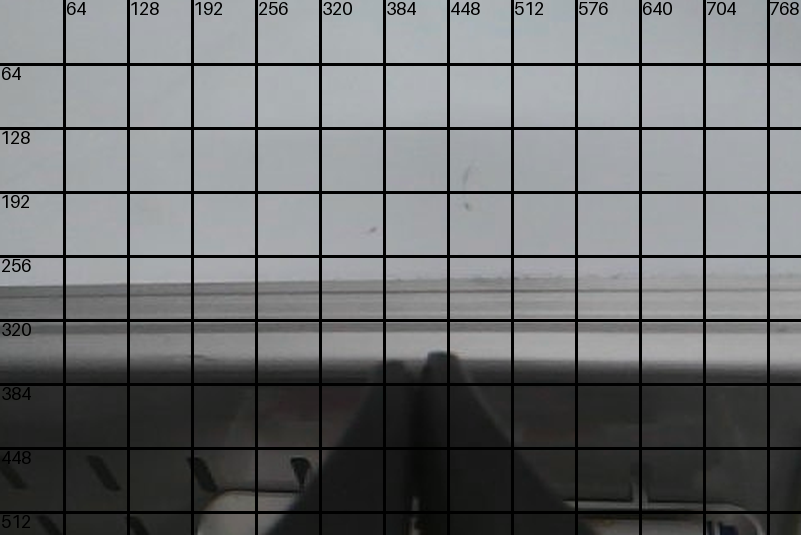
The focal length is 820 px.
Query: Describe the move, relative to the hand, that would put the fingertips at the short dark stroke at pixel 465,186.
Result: Right by 0.5 inches, then up by 0.1 inches, then forward by 3.5 inches
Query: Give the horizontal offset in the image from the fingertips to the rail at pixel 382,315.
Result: Left by 0.3 inches
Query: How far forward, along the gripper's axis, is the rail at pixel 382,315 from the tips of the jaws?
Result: 3.0 inches
